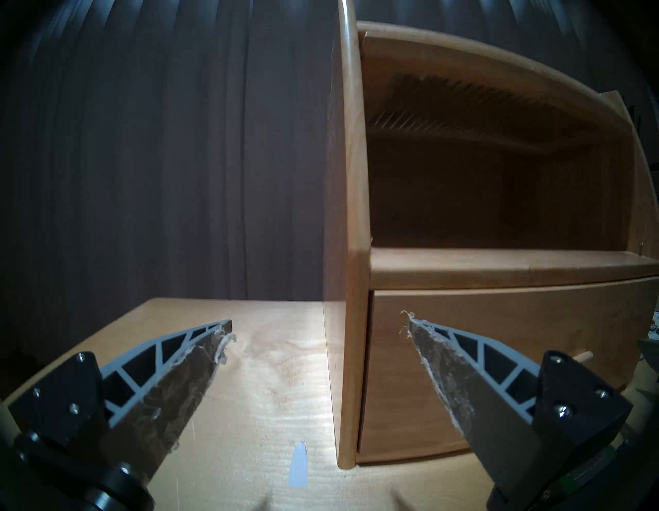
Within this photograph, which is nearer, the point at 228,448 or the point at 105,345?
the point at 228,448

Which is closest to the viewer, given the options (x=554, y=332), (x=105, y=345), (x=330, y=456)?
(x=554, y=332)

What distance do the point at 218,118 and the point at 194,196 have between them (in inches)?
13.09

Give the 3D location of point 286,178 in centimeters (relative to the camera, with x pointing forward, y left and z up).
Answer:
(101.7, 16.2, 31.3)

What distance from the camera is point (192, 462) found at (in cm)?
18.4

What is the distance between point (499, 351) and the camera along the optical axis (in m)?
0.068

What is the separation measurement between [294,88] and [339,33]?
0.945 meters

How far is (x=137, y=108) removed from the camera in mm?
918

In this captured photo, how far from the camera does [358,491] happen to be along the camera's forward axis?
16.7cm

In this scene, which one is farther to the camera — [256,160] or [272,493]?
[256,160]

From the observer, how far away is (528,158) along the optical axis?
15.92 inches

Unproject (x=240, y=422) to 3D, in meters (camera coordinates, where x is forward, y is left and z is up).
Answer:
(0.239, 0.089, -0.174)

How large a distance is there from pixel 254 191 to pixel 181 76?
0.592 m

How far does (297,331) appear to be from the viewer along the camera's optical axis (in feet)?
1.455

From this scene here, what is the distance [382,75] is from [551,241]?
41.3cm

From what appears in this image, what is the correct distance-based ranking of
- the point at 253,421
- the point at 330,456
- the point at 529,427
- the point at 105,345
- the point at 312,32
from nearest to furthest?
the point at 529,427
the point at 330,456
the point at 253,421
the point at 105,345
the point at 312,32

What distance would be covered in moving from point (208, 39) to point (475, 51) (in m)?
1.223

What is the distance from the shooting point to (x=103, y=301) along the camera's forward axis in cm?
104.2

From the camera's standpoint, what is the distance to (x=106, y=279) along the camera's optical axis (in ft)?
3.359

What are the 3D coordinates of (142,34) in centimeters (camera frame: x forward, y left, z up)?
(86.3, 85.5, 102.1)

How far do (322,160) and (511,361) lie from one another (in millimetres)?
1041

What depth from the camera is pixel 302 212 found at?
1039 millimetres

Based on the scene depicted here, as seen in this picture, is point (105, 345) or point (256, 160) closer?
point (105, 345)
